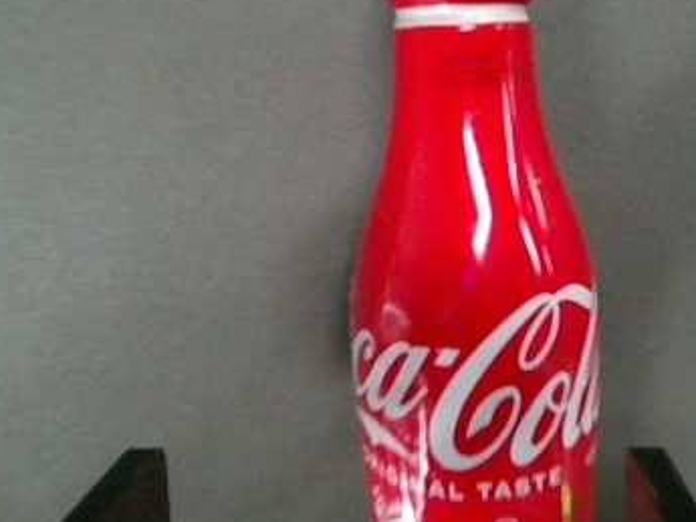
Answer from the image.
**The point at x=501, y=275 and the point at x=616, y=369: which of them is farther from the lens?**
point at x=616, y=369

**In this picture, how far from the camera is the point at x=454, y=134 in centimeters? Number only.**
13.8

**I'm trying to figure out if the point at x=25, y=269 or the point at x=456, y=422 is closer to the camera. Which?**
point at x=456, y=422

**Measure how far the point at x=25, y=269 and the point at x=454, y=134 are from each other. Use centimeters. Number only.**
11.2

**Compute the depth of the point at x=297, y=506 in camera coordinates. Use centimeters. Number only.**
20.5

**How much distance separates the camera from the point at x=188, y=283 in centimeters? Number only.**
19.1

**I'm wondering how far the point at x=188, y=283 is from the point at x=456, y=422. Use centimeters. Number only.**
8.1

